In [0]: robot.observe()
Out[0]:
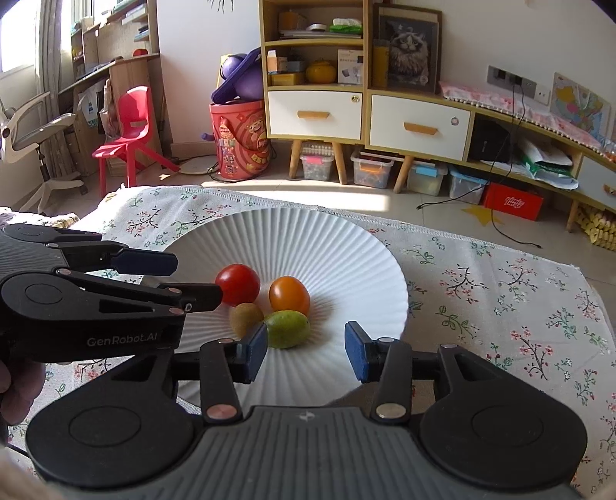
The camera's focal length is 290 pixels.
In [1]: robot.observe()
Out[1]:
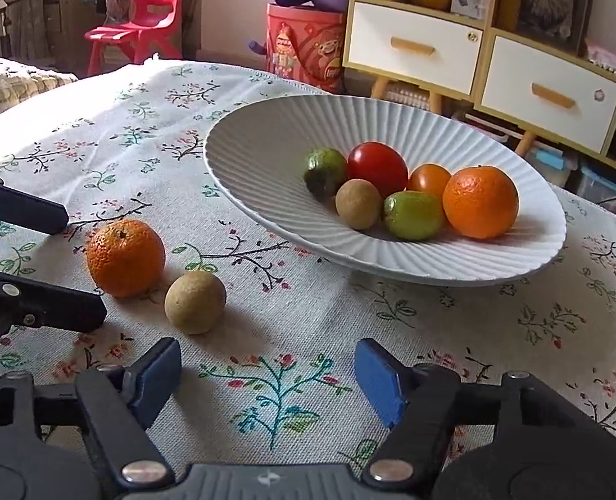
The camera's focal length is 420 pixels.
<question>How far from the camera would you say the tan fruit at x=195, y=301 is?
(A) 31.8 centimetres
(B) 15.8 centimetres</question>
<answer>B</answer>
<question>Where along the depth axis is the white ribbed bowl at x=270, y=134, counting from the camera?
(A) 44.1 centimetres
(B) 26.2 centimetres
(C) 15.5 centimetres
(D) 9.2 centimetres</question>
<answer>B</answer>
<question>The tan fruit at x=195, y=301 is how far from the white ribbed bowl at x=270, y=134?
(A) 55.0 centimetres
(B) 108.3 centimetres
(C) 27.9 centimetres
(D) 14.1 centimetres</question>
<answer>D</answer>
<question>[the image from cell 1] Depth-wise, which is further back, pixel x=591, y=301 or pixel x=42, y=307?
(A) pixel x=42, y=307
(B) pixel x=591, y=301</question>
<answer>B</answer>
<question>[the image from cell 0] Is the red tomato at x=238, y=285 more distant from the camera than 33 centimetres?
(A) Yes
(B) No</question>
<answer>B</answer>
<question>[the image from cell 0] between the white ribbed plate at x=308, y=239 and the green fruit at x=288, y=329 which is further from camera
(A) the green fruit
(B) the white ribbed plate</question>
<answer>B</answer>
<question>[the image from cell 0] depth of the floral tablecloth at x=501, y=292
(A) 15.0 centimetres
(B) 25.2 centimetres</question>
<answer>B</answer>
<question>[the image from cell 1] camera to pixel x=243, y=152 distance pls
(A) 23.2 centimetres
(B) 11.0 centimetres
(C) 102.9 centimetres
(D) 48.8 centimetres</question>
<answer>A</answer>
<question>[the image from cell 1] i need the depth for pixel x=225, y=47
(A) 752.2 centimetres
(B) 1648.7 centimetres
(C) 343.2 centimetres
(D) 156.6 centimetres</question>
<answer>D</answer>
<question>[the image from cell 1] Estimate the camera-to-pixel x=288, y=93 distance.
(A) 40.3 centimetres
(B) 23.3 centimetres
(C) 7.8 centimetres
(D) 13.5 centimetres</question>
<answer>A</answer>
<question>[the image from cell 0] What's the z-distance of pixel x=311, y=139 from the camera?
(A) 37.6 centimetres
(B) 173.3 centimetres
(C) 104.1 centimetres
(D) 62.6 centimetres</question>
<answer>C</answer>
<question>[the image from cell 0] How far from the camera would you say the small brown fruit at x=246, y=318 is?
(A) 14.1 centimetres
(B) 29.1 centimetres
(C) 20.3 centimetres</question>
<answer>C</answer>
